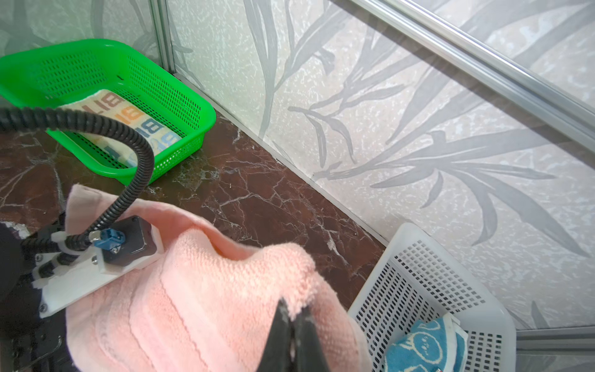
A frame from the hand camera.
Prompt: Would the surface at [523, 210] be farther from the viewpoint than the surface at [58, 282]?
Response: yes

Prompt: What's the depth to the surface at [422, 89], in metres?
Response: 0.358m

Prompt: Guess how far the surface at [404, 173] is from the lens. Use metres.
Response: 0.460m

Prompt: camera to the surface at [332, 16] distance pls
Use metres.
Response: 0.375m

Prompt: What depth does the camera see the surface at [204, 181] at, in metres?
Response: 0.502m

